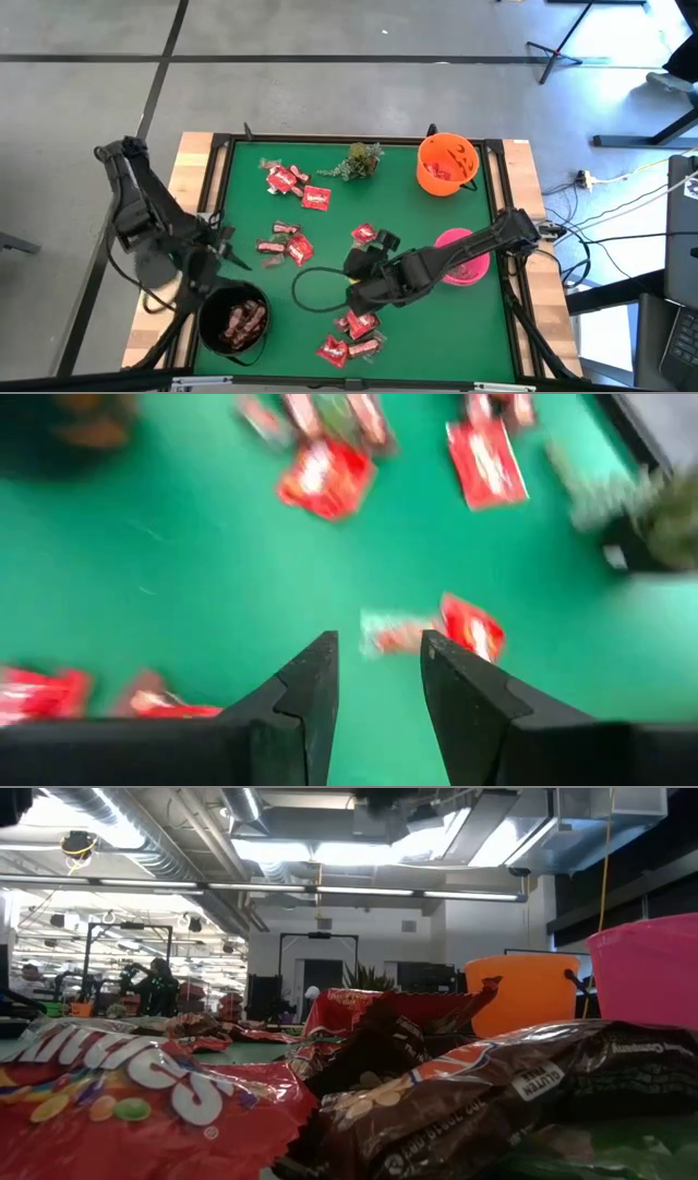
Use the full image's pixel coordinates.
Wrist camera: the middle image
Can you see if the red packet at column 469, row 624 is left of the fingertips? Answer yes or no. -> no
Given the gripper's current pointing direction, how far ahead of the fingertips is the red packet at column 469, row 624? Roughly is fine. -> Still 19 centimeters.
